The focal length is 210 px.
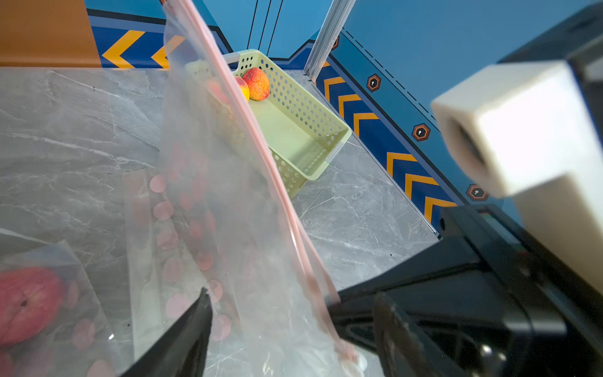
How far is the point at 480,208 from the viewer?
0.124 meters

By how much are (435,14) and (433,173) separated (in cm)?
36.3

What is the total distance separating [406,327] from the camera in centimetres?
7.3

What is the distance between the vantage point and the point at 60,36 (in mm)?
357

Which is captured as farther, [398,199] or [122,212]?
[398,199]

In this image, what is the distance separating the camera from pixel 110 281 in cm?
24.6

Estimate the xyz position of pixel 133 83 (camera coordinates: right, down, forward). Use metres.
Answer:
(-0.312, -0.182, 0.407)

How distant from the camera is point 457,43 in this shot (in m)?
0.482

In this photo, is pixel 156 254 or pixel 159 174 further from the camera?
pixel 159 174

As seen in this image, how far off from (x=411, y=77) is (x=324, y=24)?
31.6cm

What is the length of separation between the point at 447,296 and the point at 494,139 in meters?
0.067

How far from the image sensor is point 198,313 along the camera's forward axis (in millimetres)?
81

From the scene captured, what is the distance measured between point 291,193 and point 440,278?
1.008ft

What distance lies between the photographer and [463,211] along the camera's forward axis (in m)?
0.123

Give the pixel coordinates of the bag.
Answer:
(228, 195)

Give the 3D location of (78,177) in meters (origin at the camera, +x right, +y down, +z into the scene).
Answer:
(-0.294, -0.008, 0.287)

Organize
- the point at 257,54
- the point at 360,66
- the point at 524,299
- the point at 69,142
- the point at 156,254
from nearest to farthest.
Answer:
the point at 524,299
the point at 156,254
the point at 69,142
the point at 257,54
the point at 360,66

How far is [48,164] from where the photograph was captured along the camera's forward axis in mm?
281
